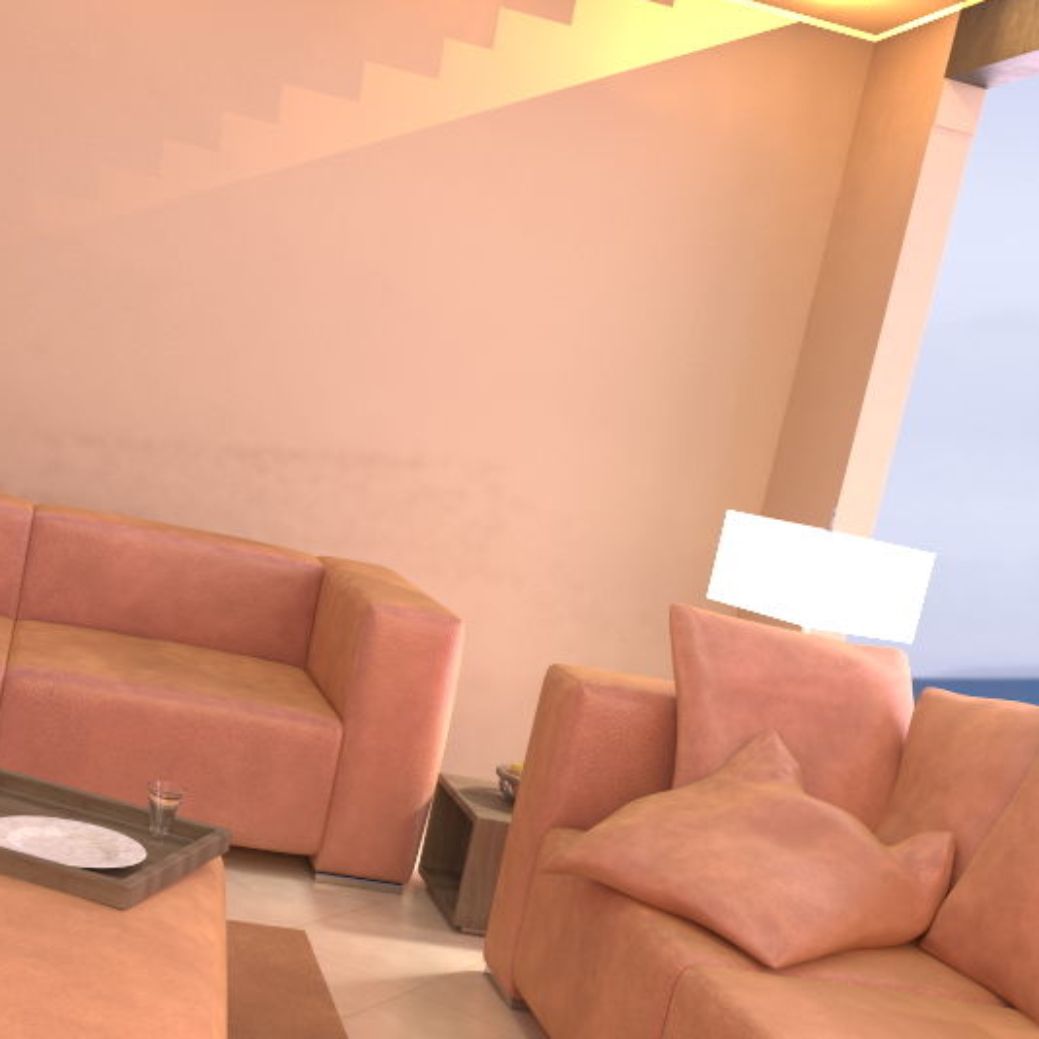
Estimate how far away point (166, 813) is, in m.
2.639
